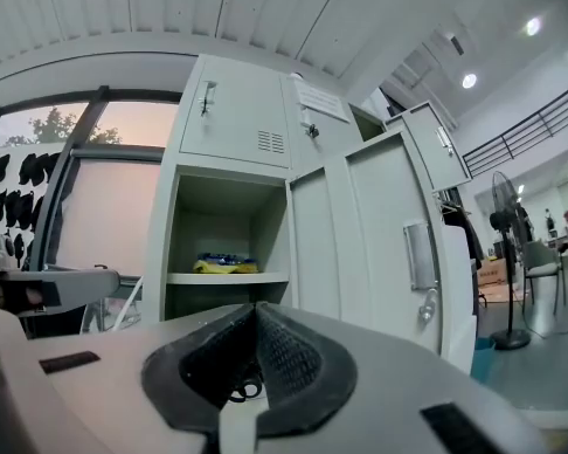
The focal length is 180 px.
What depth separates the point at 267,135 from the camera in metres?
0.421

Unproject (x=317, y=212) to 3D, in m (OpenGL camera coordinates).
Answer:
(0.068, 0.029, -0.356)

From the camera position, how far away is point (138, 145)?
2.905 feet

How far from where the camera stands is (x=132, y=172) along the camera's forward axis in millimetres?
889

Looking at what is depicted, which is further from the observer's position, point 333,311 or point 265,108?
point 265,108

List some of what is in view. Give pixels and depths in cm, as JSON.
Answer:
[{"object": "shelf", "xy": [227, 279], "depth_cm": 35.1}]

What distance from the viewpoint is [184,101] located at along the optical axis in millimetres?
341

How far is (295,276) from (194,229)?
499 millimetres

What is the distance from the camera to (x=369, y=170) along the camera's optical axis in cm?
29.3

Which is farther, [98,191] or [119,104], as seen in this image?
[119,104]

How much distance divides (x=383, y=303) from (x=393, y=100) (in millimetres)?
5432

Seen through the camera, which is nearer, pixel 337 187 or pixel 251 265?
pixel 337 187

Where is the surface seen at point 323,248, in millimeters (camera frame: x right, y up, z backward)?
(74, -41, -335)

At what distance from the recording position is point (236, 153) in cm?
36.9

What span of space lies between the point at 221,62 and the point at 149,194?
0.903 meters

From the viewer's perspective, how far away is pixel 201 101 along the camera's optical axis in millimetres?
361

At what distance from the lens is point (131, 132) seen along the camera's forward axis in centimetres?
95.4

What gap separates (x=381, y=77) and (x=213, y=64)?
5.416 ft
